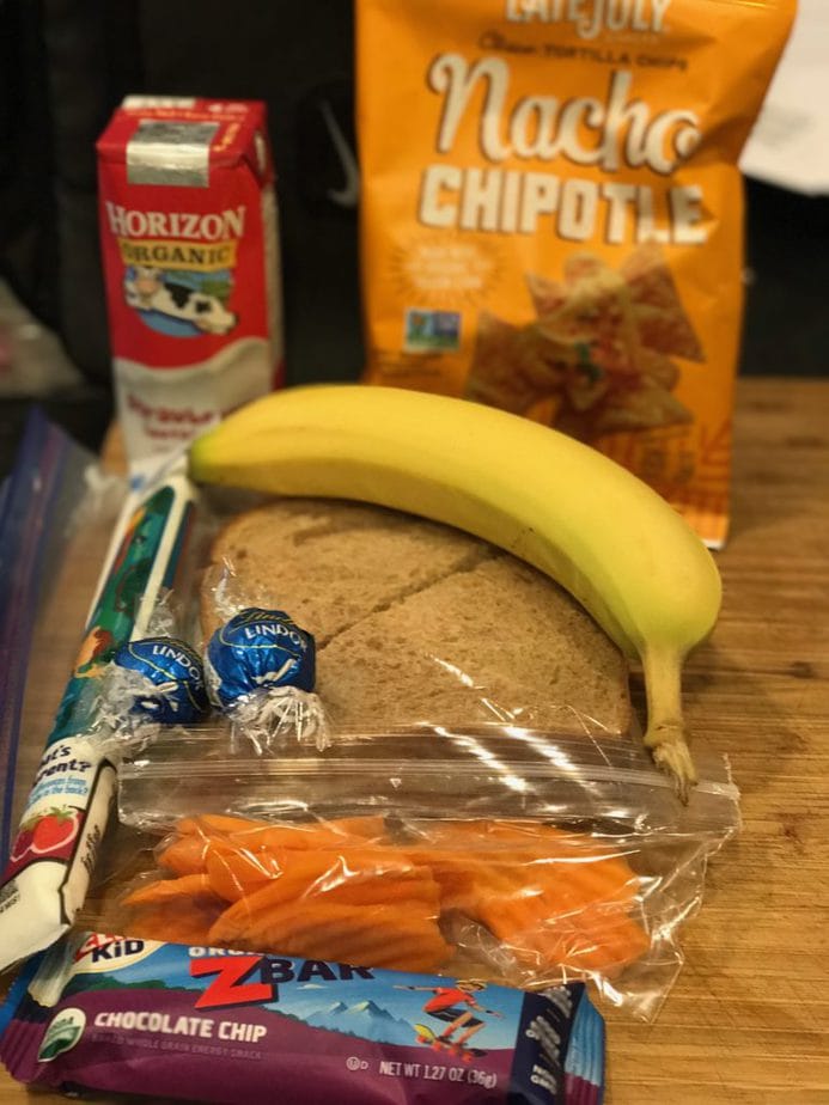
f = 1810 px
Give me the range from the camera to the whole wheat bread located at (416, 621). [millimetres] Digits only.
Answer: 513
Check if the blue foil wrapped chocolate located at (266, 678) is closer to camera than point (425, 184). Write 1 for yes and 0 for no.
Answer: 1
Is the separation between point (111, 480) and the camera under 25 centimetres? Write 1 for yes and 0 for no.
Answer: 0
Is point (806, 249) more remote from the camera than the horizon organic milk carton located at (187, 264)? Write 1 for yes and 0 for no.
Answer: 1
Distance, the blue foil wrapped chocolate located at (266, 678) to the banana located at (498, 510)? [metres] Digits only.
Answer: 0.09
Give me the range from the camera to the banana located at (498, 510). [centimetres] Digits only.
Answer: 52
